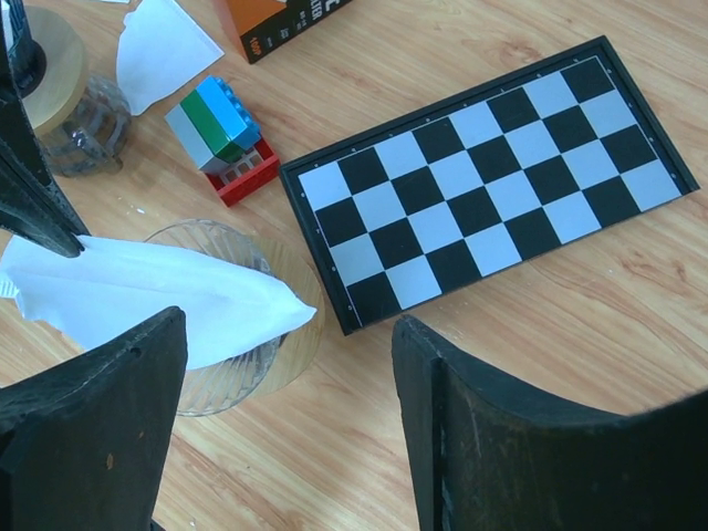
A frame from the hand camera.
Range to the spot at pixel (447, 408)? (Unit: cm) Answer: 8.9 cm, roughly.
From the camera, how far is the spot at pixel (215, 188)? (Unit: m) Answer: Depth: 0.422 m.
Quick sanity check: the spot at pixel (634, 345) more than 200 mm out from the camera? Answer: yes
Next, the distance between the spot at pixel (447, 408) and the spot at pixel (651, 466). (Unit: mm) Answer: Just about 48 mm.
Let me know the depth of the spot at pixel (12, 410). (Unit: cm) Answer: Roughly 6.6 cm.
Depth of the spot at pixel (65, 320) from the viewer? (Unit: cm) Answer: That's 18.1 cm.
